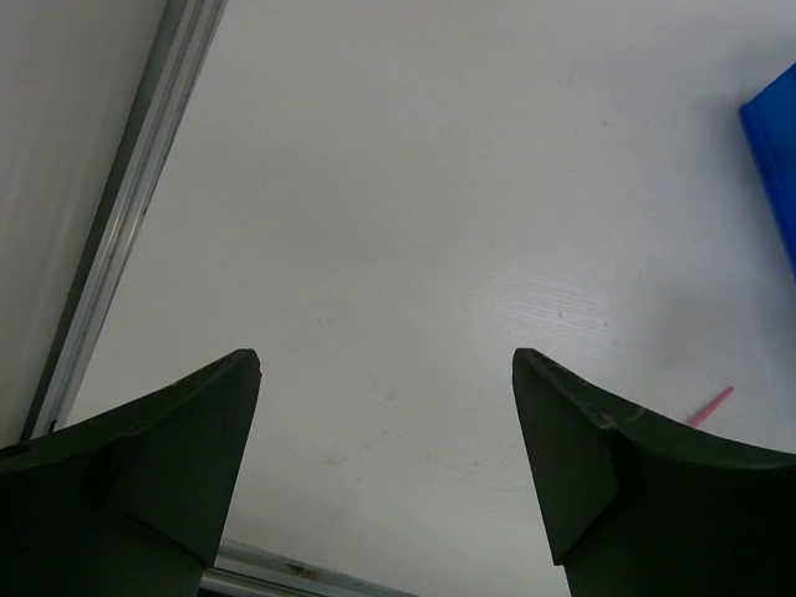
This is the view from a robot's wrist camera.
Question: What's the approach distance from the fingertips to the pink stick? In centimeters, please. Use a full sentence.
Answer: The remaining forward travel before the fingers are even with the pink stick is 12.4 cm.

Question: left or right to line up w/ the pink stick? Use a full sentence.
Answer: From the hand's current position, the pink stick is to the right.

